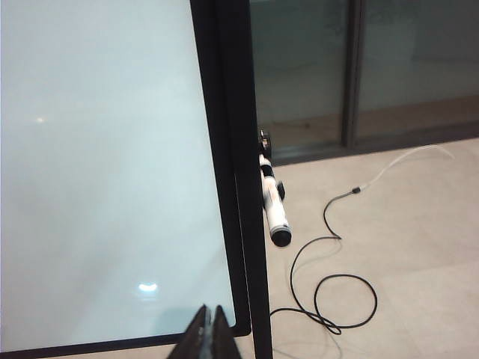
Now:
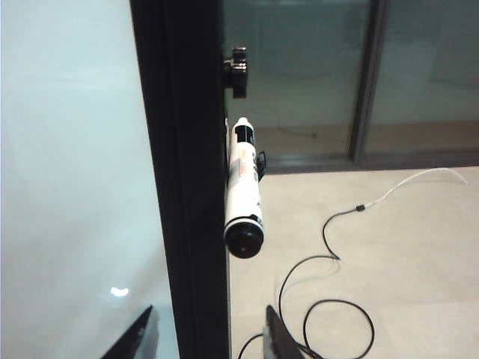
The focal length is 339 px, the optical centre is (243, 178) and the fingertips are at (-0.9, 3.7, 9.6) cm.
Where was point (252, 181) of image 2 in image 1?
[279, 203]
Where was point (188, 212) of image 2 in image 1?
[242, 225]
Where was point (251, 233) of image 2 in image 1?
[286, 234]
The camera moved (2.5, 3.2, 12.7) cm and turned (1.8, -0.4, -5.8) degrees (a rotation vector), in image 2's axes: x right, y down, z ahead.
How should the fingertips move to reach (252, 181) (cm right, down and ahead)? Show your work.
Match in image 1: (279, 203)
Lens distortion: small
Without the rotation = (279, 203) rotated by (-1.8, 0.4, 5.8) degrees = (278, 217)
Parallax in y = 217 - 181 = 36 px
Pixels from centre = 217 - 178 = 39 px
Depth = (focal length × move down - pixels from centre × move ahead) / parallax = (339 × 3.2 - 39 × 12.7) / 36 = (1084.8 - 495.3) / 36 = 589.5 / 36 = 16.4 cm
Right of the camera = (x - centre x) × depth / focal length = (252 - 243) × 16.4 / 339 = 0.4 cm
Down from the camera = (y - centre y) × depth / focal length = (181 - 178) × 16.4 / 339 = 0.1 cm
Offset = (right, down, depth) - fingertips = (0.4, 0.1, 16.4) - (-0.9, 3.7, 9.6) = (1.3, -3.6, 6.8) cm
Between the fingers? no
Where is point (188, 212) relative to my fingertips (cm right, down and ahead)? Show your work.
Match in image 1: (242, 225)
Lens distortion: small
Without the rotation = (242, 225) rotated by (-1.8, 0.4, 5.8) degrees = (239, 236)
Parallax in x = 239 - 188 = 51 px
Pixels from centre = 239 - 243 = -4 px
Depth = (focal length × move right - pixels from centre × move ahead) / parallax = (339 × 2.5 - (-4) × 12.7) / 51 = (847.5 - (-50.8)) / 51 = 898.3 / 51 = 17.6 cm
Right of the camera = (x - centre x) × depth / focal length = (188 - 243) × 17.6 / 339 = -2.9 cm
Down from the camera = (y - centre y) × depth / focal length = (212 - 178) × 17.6 / 339 = 1.8 cm
Offset = (right, down, depth) - fingertips = (-2.9, 1.8, 17.6) - (-0.9, 3.7, 9.6) = (-2.0, -1.9, 8.0) cm
Between the fingers? no
